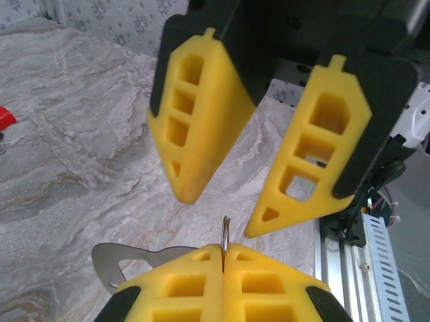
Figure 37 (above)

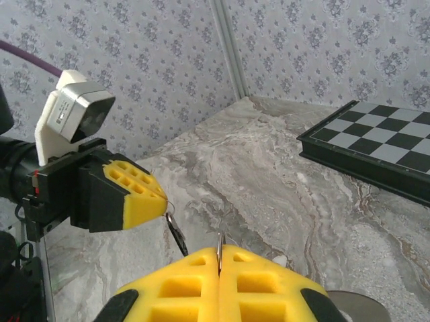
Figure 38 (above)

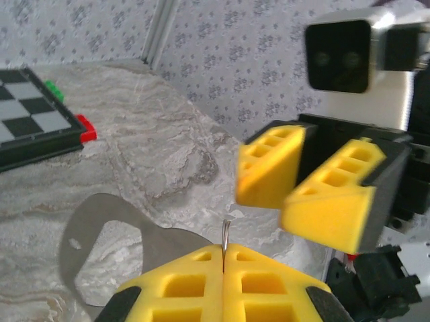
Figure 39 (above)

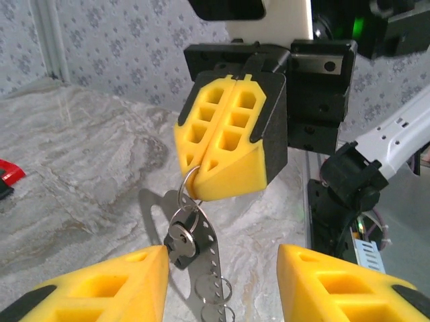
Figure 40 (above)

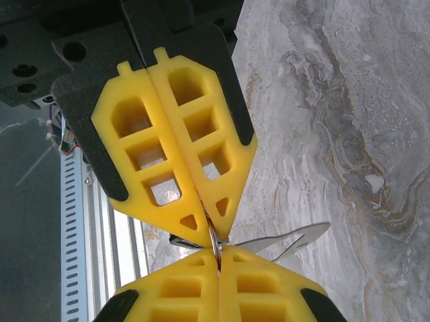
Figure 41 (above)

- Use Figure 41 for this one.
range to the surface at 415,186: 28.5 cm
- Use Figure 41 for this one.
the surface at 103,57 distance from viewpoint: 7.3 cm
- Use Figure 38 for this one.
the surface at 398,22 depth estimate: 49.0 cm
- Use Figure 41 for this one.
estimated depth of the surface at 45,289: 35.9 cm
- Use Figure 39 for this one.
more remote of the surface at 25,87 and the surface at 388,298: the surface at 25,87
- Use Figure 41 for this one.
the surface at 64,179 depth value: 41.8 cm
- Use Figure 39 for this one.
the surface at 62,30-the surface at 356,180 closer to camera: the surface at 356,180
